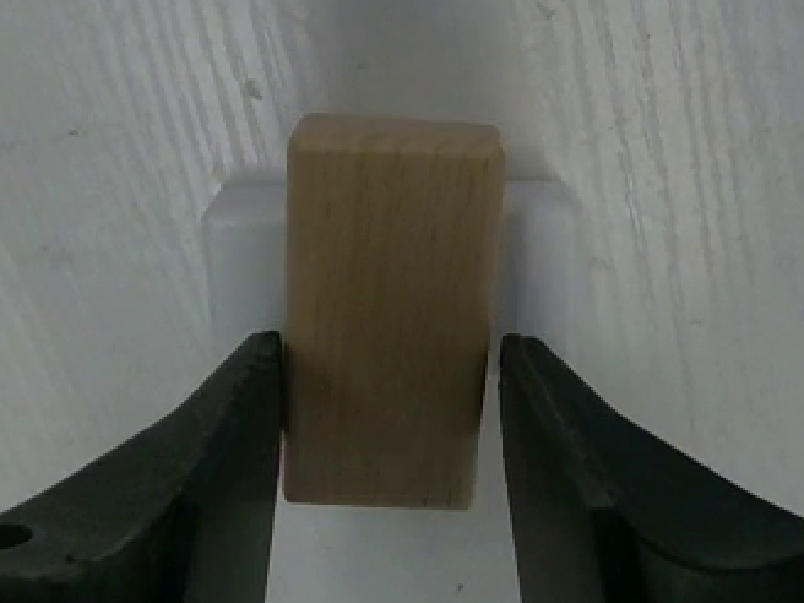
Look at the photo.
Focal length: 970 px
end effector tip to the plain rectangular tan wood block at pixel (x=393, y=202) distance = 3 centimetres
